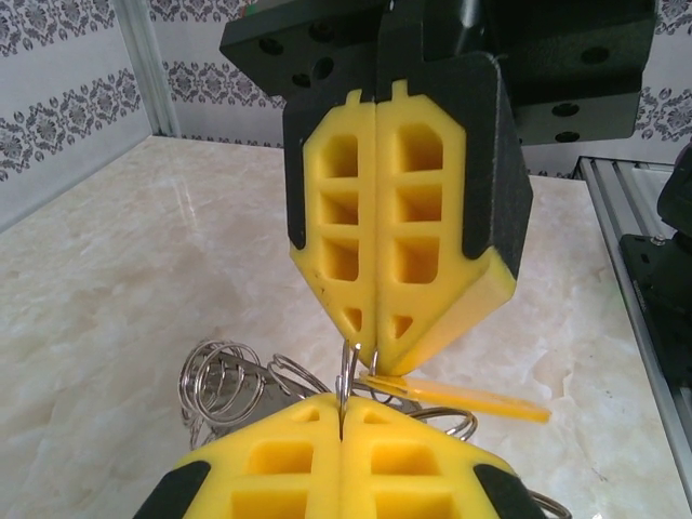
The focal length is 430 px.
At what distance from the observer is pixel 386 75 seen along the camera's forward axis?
91 millimetres

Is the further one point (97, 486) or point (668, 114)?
point (668, 114)

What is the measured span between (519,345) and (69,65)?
0.713m

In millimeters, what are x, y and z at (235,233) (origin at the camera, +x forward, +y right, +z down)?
(510, -124, -36)

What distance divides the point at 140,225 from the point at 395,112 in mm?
509

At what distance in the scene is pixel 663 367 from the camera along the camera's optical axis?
1.119ft

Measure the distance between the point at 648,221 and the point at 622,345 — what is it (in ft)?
0.751

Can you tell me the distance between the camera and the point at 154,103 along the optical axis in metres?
0.780

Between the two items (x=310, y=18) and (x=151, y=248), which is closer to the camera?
(x=310, y=18)

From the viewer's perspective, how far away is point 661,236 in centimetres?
45.5

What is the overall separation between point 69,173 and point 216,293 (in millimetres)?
402

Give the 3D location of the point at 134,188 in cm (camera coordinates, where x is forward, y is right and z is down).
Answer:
(60.3, -29.1, -10.6)

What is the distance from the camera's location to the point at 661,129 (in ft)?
1.923

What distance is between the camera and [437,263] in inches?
3.69

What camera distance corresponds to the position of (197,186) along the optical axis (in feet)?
1.983

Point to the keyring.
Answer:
[222, 380]

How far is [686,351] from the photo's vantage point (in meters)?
0.344

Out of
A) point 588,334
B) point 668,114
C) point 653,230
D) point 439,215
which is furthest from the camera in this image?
point 668,114
